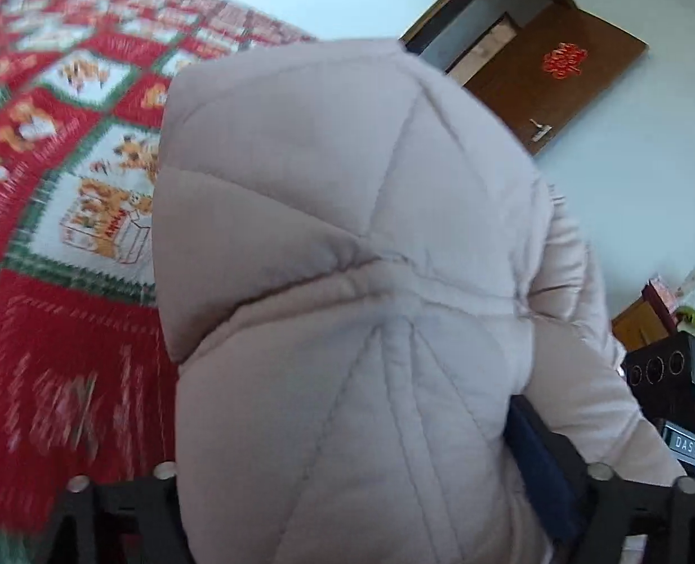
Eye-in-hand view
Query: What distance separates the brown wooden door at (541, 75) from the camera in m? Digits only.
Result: 1.767
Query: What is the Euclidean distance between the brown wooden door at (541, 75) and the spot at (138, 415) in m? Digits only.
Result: 2.604
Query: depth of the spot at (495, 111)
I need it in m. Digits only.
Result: 2.067
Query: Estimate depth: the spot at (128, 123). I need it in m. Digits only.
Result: 0.189
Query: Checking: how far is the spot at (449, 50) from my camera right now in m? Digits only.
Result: 3.270
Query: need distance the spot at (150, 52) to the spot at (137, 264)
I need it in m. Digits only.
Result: 0.285
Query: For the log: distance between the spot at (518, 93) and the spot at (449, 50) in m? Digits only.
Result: 1.958
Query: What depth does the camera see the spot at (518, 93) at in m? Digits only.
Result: 1.913
